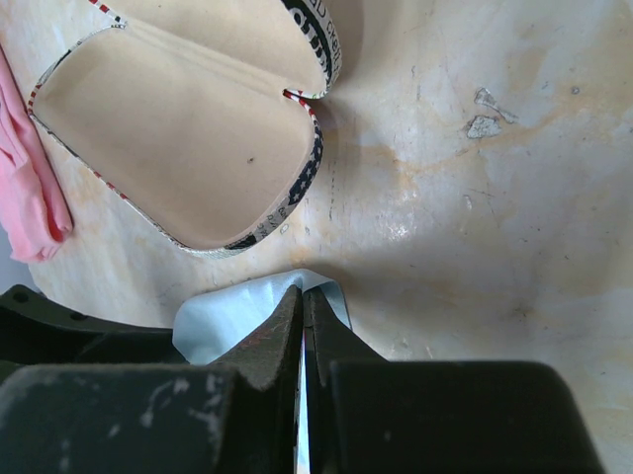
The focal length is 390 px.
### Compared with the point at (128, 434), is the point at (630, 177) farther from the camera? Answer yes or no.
Yes

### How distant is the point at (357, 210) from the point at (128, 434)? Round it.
Around 11 cm

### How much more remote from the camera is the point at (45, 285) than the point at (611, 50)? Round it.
Around 46 cm

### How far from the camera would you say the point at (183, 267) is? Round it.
Around 23 cm

